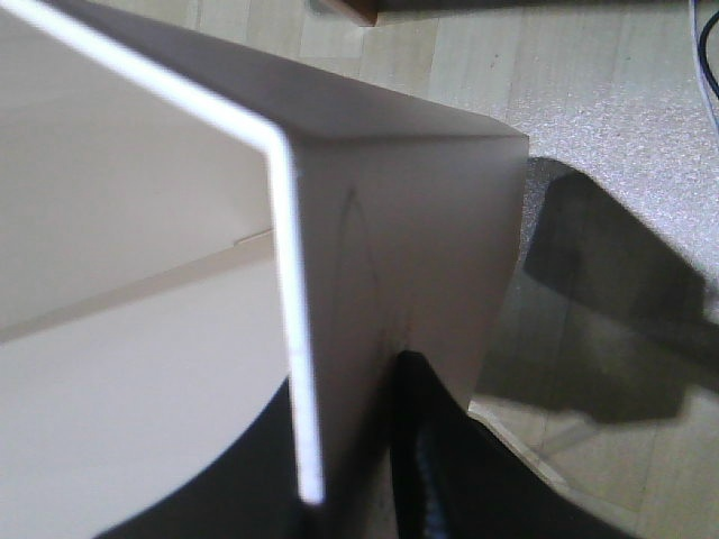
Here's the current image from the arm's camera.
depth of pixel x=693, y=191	0.703 meters
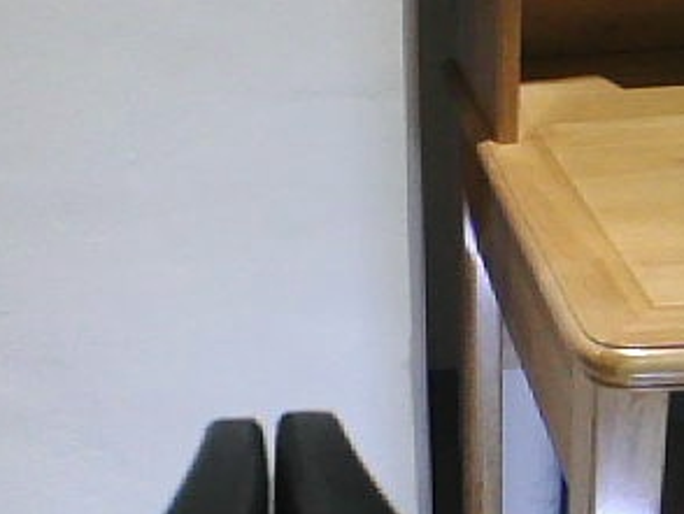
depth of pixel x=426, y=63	1.011 meters
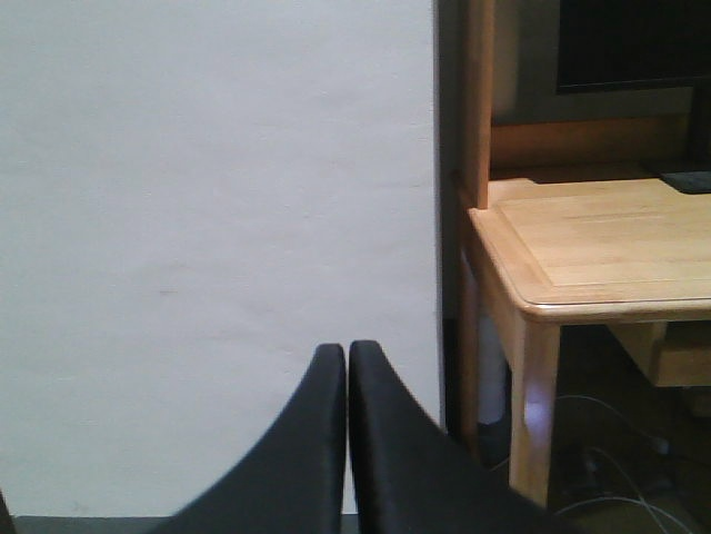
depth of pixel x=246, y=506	0.063 meters
